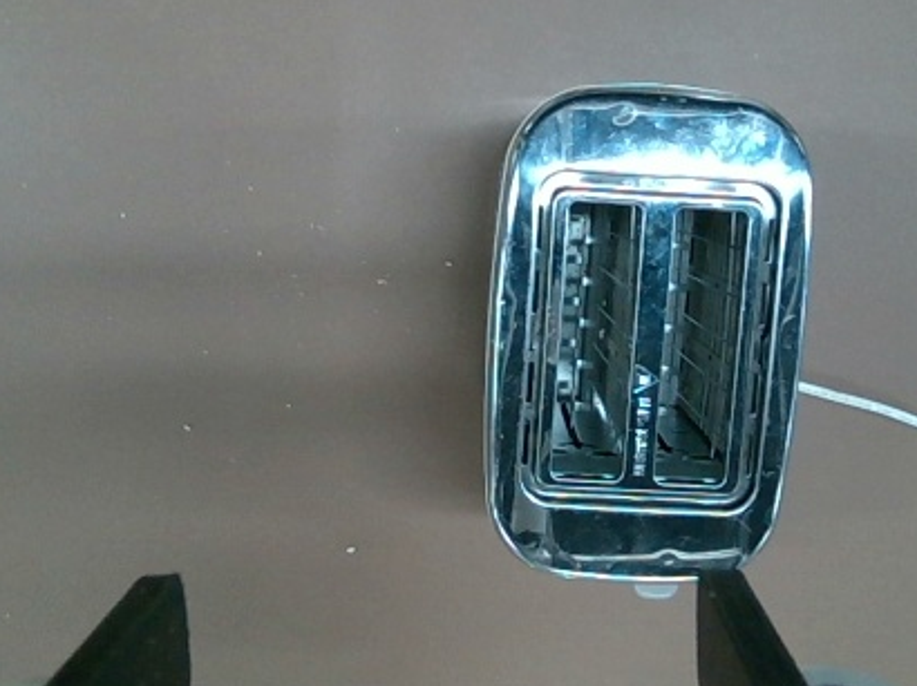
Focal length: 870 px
Question: Guess how far the toaster near (651,347) is from the lens. Report lengths in inches. Reply in plain English.
Answer: The camera is 16.6 in from the toaster near (651,347).

Question: In this wrist-cam shot, is the toaster near (651,347) on the left or the right side of the fingers? Reply in plain English.
Answer: I'm going with right.

